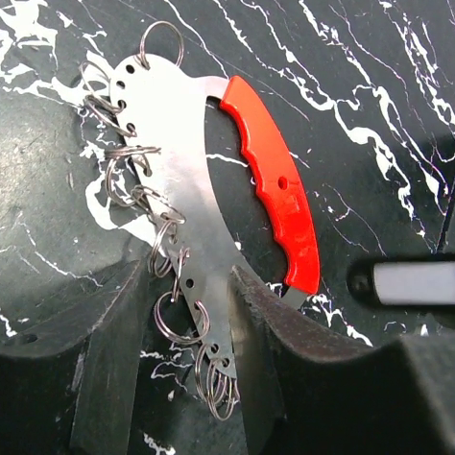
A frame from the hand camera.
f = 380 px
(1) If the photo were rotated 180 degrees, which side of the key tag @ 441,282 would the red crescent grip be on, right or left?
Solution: right
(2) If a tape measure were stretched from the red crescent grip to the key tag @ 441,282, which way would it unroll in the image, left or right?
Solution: right
